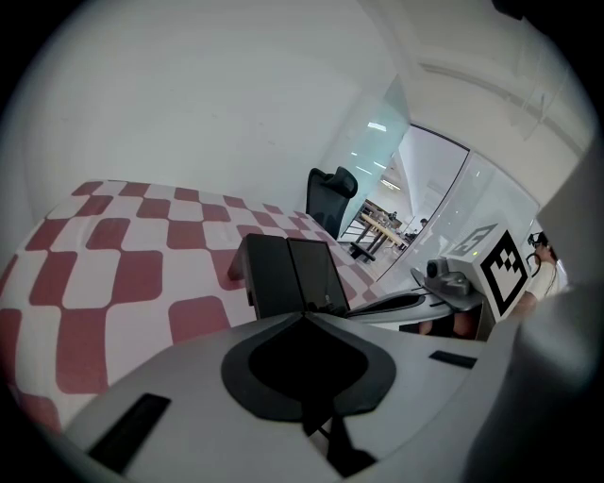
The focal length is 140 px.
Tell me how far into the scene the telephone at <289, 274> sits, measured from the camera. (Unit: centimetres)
Estimated at 13.3cm.

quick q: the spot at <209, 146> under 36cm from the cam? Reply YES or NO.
NO

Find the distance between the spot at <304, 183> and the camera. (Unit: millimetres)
Its depth is about 1257mm.

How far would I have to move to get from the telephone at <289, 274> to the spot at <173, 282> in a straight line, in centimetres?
The distance is about 15.2cm.

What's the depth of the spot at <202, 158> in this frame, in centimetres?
Roughly 67.3cm.

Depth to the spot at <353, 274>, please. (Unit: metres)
It's 0.393m away.

